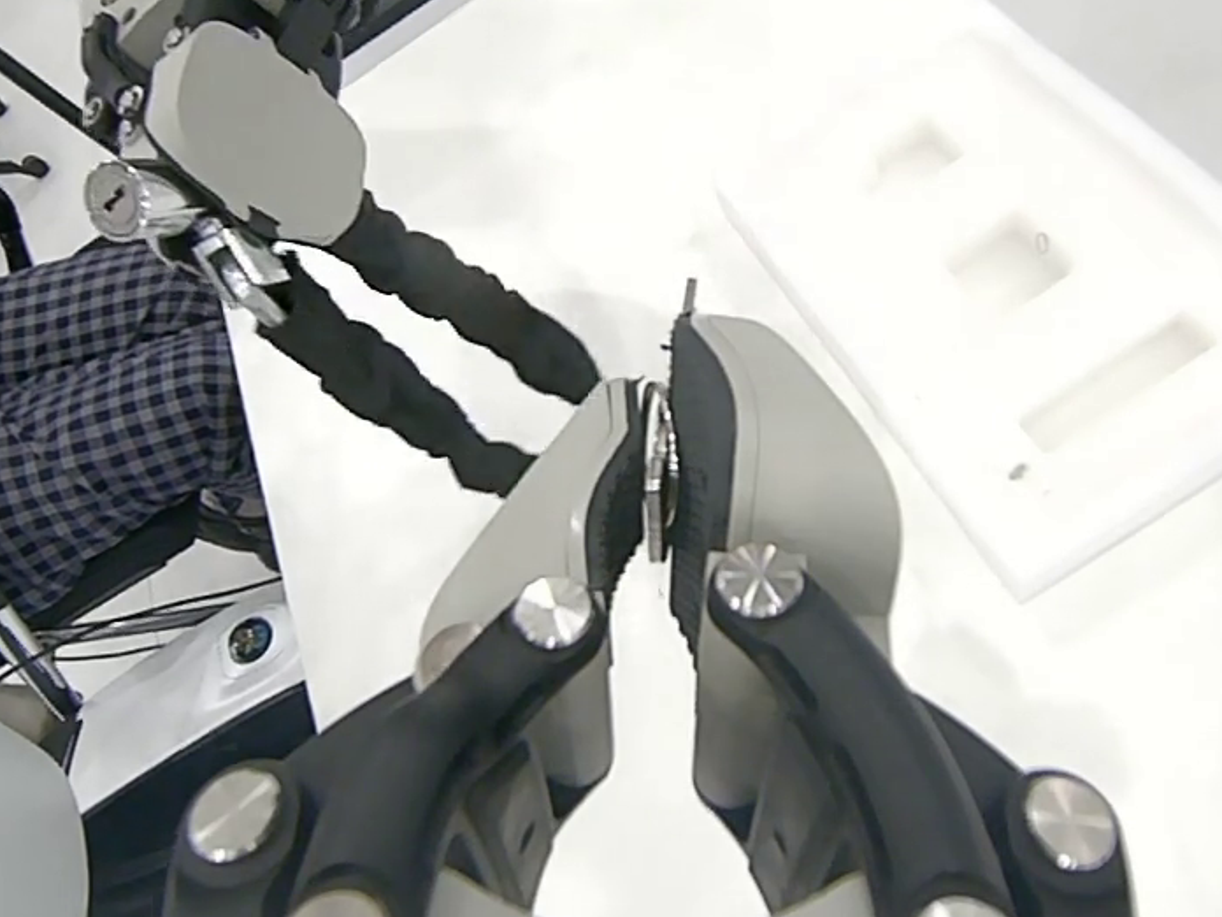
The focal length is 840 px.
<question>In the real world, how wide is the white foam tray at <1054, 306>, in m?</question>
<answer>Approx. 0.207 metres</answer>
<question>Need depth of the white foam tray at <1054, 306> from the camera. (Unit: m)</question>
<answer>Approx. 0.429 metres</answer>
